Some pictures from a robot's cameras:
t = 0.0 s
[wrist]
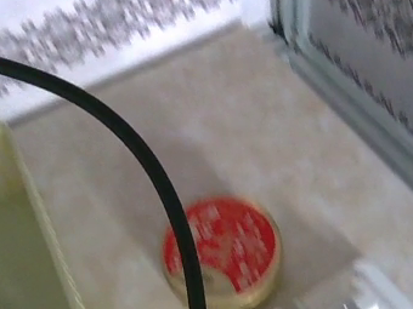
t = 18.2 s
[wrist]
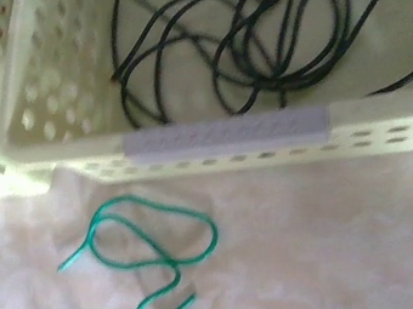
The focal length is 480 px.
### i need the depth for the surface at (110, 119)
293 millimeters

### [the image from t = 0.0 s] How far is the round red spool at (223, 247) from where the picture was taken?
380 millimeters

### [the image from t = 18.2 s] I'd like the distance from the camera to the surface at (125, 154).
189 millimeters

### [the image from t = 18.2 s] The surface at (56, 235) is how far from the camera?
283 millimeters

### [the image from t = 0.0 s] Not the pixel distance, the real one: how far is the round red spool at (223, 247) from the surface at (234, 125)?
170 millimeters

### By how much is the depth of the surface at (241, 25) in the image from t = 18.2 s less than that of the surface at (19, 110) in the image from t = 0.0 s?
289 millimeters

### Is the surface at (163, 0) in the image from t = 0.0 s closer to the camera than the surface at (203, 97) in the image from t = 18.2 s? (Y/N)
N

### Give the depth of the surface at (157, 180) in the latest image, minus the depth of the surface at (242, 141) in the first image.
-224 millimeters

